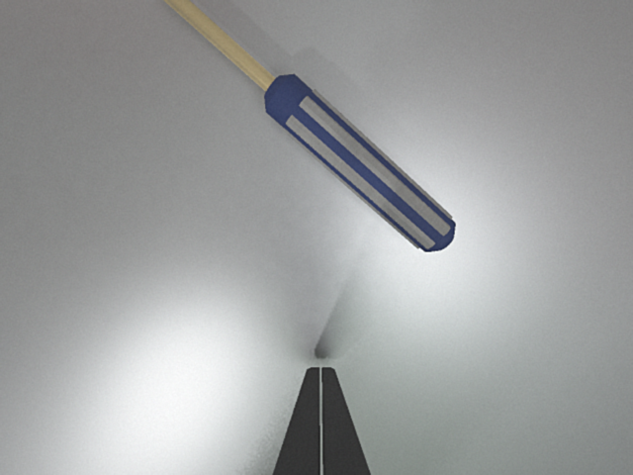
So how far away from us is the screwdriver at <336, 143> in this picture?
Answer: ~0.095 metres.
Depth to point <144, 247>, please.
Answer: ~0.118 metres.
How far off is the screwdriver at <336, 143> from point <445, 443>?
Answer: ~0.131 metres.
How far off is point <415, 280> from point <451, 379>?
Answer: ~0.045 metres.
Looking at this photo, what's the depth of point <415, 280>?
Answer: ~0.121 metres.
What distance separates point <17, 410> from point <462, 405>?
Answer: ~0.182 metres.
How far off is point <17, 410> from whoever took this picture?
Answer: ~0.136 metres.
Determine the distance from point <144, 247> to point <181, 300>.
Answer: ~0.023 metres.
